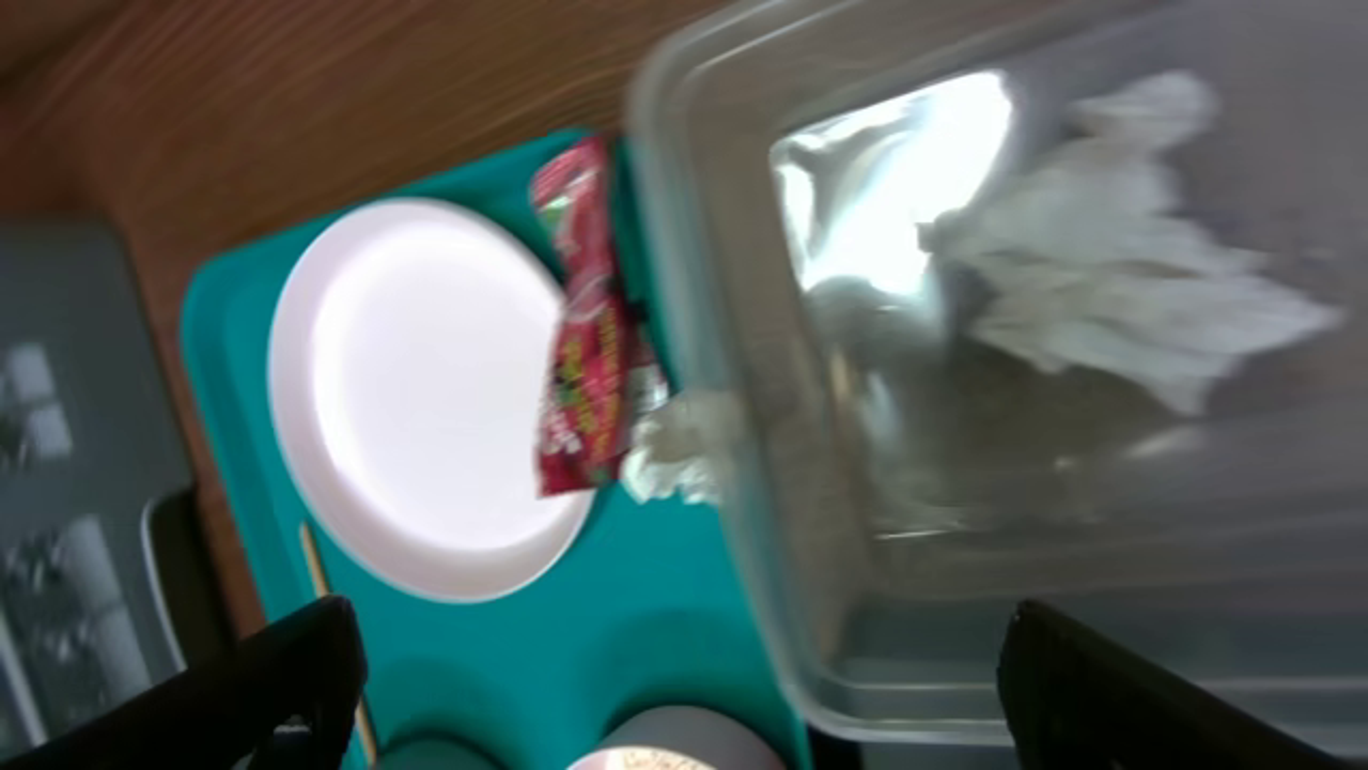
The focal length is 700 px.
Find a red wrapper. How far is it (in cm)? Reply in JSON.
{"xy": [586, 409], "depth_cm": 25.9}
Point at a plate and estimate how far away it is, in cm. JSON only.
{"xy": [415, 319], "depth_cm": 32.2}
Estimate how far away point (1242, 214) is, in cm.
20.9
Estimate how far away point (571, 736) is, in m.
0.35
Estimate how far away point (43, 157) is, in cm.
40.7
